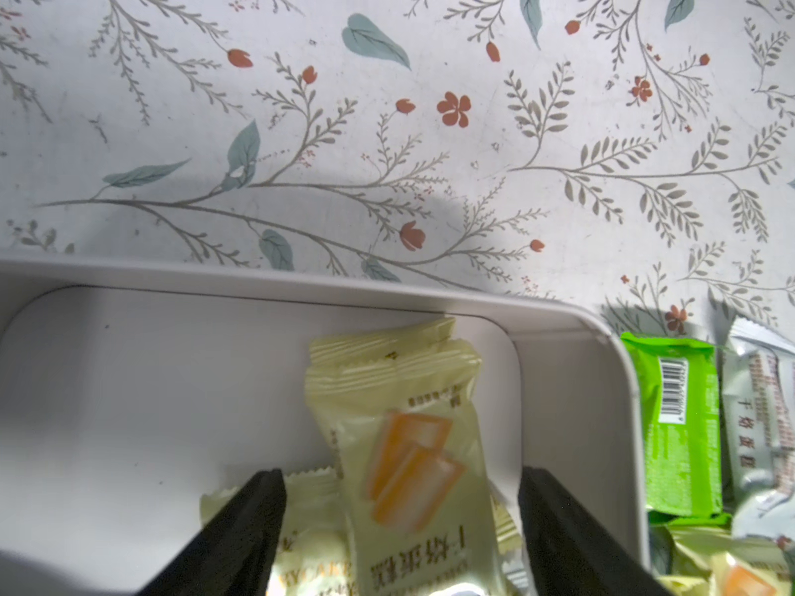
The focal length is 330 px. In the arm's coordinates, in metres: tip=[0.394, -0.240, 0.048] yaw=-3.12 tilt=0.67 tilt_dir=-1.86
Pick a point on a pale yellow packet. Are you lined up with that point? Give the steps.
Pale yellow packet: pixel (395, 414)
Where the gripper would land, going straight down: (396, 486)
Gap right in the picture ≈ 0.000 m
Gap up in the picture ≈ 0.018 m
Picture right, in the arm's axes = (cos(yaw), sin(yaw)) = (cos(-3.12), sin(-3.12)) = (-1.000, -0.022)
Picture up, in the arm's axes = (-sin(yaw), cos(yaw)) = (0.022, -1.000)
Move = gap right × picture right + gap up × picture up = 0.000 × (-1.000, -0.022) + 0.018 × (0.022, -1.000) = (0.000, -0.018) m
New position = tip + move = (0.394, -0.240) + (0.000, -0.018) = (0.394, -0.258) m
Length of the move = √(0.000² + (-0.018)²) = 0.018 m
Lined up (within 0.02 m)? 0.018 < 0.02, so yes
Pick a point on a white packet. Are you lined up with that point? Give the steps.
White packet: pixel (773, 381)
Where the gripper would land, going straight down: (396, 486)
Gap right in the picture ≈ 0.175 m
Gap up in the picture ≈ 0.023 m
Picture right, in the arm's axes = (cos(yaw), sin(yaw)) = (cos(-3.12), sin(-3.12)) = (-1.000, -0.022)
Picture up, in the arm's axes = (-sin(yaw), cos(yaw)) = (0.022, -1.000)
Move = gap right × picture right + gap up × picture up = 0.175 × (-1.000, -0.022) + 0.023 × (0.022, -1.000) = (-0.174, -0.027) m
New position = tip + move = (0.394, -0.240) + (-0.174, -0.027) = (0.220, -0.267) m
Length of the move = √((-0.174)² + (-0.027)²) = 0.176 m
Lined up (within 0.02 m)? 0.176 ≥ 0.02, so no
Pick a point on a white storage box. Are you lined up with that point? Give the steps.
White storage box: pixel (111, 386)
Where the gripper would land, going straight down: (396, 486)
Gap right in the picture ≈ -0.090 m
Gap up in the picture ≈ 0.026 m
Picture right, in the arm's axes = (cos(yaw), sin(yaw)) = (cos(-3.12), sin(-3.12)) = (-1.000, -0.022)
Picture up, in the arm's axes = (-sin(yaw), cos(yaw)) = (0.022, -1.000)
Move = gap right × picture right + gap up × picture up = -0.090 × (-1.000, -0.022) + 0.026 × (0.022, -1.000) = (0.091, -0.024) m
New position = tip + move = (0.394, -0.240) + (0.091, -0.024) = (0.485, -0.264) m
Length of the move = √(0.091² + (-0.024)²) = 0.094 m
Lined up (within 0.02 m)? 0.094 ≥ 0.02, so no
